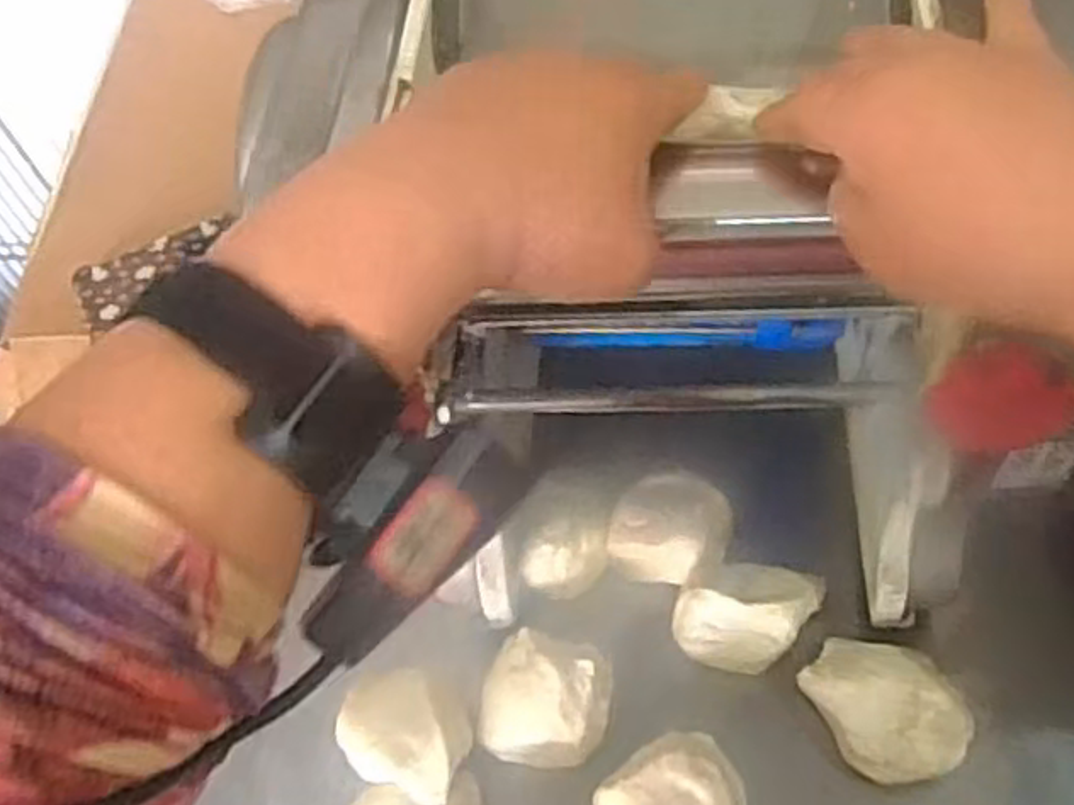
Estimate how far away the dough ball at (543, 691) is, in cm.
56.2
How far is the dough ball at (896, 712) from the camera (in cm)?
54.8
